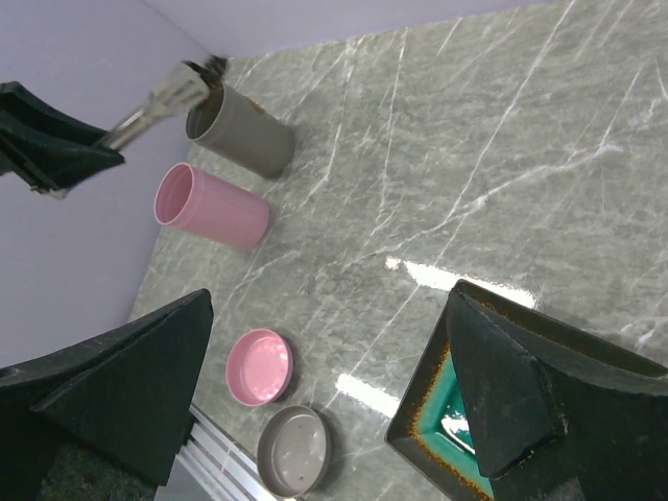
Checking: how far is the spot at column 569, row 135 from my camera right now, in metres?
The range from the camera to the spot at column 569, row 135 is 0.453 m.
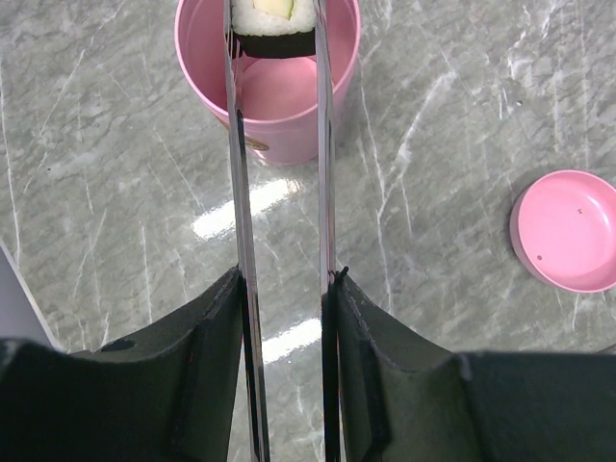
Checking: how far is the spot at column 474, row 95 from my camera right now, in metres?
The range from the camera to the spot at column 474, row 95 is 0.362 m.
